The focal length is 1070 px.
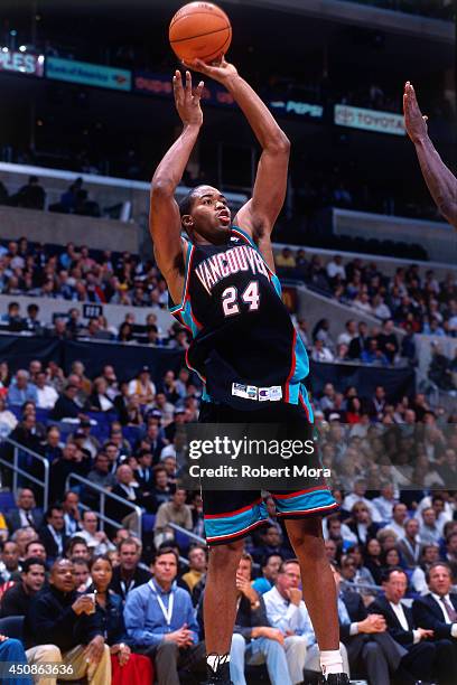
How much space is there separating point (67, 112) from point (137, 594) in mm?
19113

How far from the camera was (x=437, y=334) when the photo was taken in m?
22.1

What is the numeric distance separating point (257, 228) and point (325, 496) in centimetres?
143

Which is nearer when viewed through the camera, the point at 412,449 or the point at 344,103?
the point at 412,449

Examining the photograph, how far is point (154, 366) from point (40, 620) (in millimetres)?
8708

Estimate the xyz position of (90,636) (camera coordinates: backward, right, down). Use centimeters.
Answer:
(-805, -104, 221)

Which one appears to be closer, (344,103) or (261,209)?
(261,209)

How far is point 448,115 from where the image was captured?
28516 millimetres

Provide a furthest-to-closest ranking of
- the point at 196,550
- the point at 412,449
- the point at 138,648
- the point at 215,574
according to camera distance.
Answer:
the point at 412,449 → the point at 196,550 → the point at 138,648 → the point at 215,574

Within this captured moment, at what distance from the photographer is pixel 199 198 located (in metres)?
5.30

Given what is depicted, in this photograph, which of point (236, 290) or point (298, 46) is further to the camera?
point (298, 46)

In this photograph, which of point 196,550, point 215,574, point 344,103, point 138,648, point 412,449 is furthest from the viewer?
point 344,103

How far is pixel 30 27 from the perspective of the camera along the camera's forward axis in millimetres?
26203

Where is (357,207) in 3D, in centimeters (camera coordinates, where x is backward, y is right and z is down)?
(-2872, 347, -362)

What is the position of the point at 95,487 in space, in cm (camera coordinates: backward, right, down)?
(-1203, -149, 163)

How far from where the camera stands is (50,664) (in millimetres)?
7746

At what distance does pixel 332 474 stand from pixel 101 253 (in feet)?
27.3

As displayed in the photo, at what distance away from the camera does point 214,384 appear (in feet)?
16.6

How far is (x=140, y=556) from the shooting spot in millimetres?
11102

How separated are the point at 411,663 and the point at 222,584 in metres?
5.07

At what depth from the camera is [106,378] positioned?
15.3m

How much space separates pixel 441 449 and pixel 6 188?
37.5 ft

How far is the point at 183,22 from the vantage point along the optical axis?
546 cm
